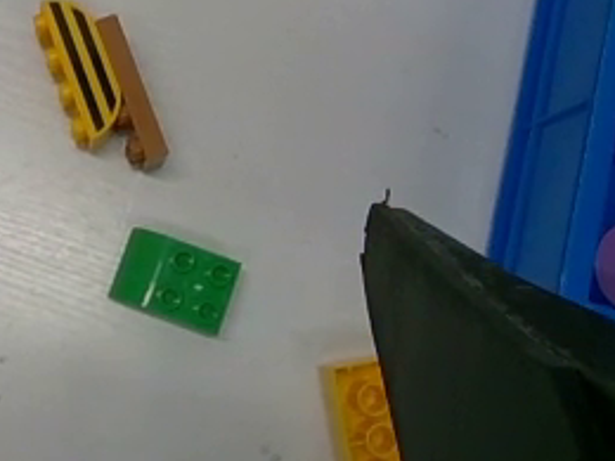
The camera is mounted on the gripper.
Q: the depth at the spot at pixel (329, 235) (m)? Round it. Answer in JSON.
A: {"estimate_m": 0.42}
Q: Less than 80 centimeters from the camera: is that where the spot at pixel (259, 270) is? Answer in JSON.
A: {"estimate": true}
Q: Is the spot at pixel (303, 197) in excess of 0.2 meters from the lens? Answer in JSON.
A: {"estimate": true}
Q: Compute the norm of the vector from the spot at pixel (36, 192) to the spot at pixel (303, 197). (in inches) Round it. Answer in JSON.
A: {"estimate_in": 5}
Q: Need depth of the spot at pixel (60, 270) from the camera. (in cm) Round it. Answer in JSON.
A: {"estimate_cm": 39}
